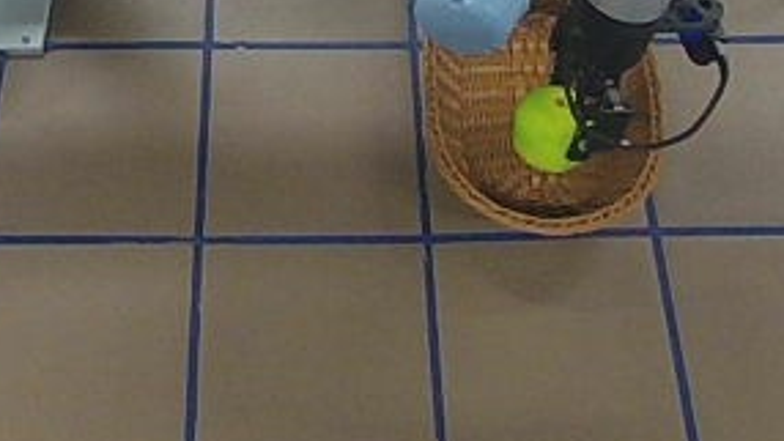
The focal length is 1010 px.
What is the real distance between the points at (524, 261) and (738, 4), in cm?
42.7
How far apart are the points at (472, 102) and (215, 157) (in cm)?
29.2
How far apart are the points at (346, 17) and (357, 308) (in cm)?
35.4
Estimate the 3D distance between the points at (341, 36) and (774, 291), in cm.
53.6
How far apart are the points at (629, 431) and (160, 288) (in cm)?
48.0
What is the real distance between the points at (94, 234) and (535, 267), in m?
0.464
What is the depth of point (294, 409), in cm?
98.0
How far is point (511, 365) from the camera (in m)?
0.999
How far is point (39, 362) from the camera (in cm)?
100.4
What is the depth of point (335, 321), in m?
1.023
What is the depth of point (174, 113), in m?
1.143
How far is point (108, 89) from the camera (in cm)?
115.7
